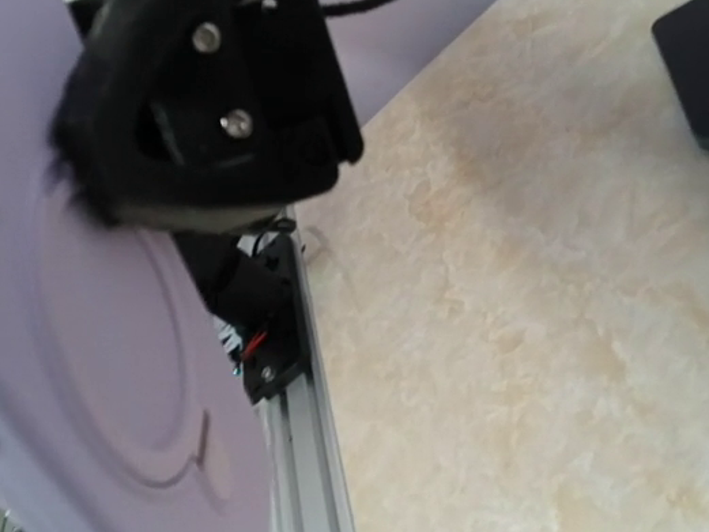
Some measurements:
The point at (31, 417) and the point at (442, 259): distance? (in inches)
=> 17.4 inches
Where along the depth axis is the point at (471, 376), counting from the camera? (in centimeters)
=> It's roughly 41.9 centimeters from the lens.
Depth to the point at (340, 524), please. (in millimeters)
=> Roughly 424 millimeters from the viewpoint.
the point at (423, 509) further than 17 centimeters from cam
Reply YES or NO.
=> YES.
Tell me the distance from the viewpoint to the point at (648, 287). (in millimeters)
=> Its depth is about 360 millimeters.
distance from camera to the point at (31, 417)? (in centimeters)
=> It's 7.5 centimeters away.
